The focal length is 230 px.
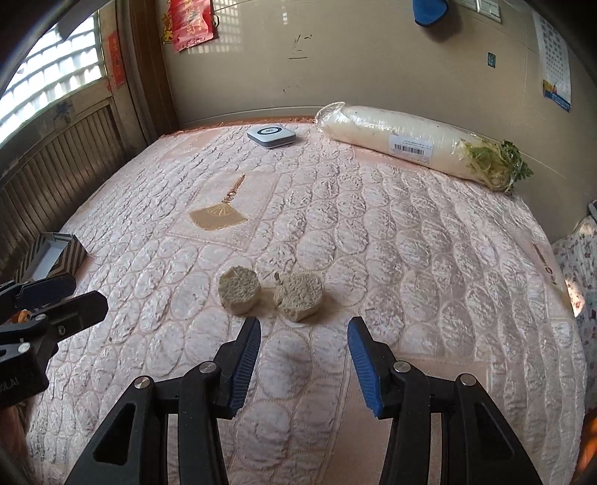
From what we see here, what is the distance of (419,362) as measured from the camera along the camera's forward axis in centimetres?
12.0

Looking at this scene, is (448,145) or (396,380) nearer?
(396,380)

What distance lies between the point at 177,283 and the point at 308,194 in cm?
15.6

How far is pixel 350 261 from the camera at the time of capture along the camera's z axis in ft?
0.58

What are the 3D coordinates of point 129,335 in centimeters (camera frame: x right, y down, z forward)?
(-13.8, 5.7, 14.3)

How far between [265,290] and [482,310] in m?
0.17

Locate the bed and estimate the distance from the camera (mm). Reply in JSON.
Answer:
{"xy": [410, 261], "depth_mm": 171}

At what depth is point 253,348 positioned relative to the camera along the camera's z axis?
104 mm

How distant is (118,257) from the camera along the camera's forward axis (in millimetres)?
202

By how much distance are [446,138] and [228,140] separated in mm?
374

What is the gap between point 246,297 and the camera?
143 mm

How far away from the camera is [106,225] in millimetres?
251

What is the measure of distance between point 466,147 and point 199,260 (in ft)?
1.08

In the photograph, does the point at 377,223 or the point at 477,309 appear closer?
the point at 477,309

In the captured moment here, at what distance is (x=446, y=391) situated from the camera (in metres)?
0.06

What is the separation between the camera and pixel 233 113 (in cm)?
60.8

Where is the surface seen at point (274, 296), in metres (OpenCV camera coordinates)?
(-0.016, 0.020, 0.146)
